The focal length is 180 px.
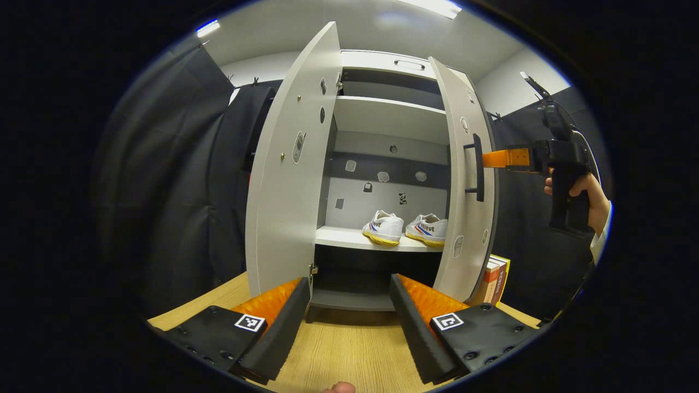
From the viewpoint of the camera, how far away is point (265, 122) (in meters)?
0.160

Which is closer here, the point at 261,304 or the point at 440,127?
the point at 261,304

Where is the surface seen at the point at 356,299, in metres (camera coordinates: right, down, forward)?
(0.025, 0.367, 0.480)

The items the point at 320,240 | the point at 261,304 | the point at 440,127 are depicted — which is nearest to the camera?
the point at 261,304

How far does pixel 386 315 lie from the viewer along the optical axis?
0.504 m

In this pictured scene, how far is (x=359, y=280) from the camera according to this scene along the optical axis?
610mm

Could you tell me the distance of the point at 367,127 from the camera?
681 mm

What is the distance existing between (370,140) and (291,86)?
605 millimetres

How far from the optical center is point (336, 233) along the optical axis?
0.530m

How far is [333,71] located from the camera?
35.4cm

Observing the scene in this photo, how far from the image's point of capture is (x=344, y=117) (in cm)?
61.5

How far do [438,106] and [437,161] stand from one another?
30.3 cm

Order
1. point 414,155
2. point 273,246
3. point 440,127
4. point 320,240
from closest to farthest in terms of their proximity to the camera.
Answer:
point 273,246 → point 320,240 → point 440,127 → point 414,155

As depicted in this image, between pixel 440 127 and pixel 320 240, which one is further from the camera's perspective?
pixel 440 127

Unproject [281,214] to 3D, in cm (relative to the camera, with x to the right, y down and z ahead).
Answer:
(-8.7, 2.1, 21.4)

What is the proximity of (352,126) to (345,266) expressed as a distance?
0.677 meters

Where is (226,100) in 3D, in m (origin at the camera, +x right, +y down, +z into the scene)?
(-0.787, -0.733, 0.740)

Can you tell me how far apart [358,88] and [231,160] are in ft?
2.542

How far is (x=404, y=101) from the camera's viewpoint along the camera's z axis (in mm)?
649

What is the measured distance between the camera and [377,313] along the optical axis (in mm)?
519

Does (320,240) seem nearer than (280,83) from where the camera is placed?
Yes

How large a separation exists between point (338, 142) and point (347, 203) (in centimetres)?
31.1

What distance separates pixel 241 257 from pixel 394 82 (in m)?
1.283
